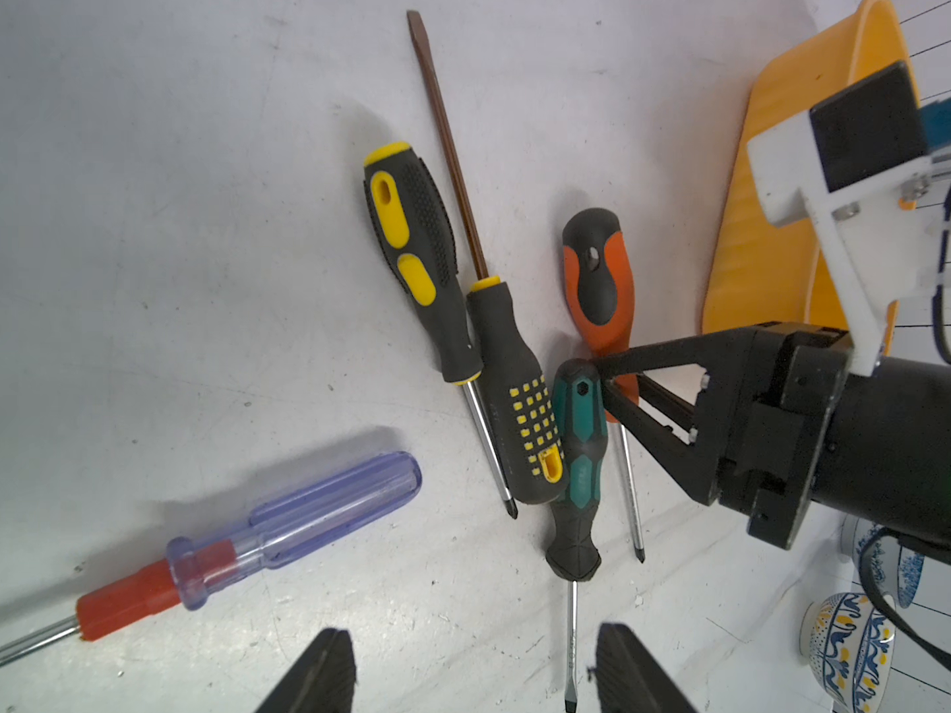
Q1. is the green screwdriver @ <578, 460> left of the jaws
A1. no

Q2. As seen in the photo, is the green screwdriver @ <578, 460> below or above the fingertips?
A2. above

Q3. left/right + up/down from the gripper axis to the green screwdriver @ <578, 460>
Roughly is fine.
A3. 6 cm right, 3 cm down

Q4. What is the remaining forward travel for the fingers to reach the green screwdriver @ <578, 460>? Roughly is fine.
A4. 11 cm

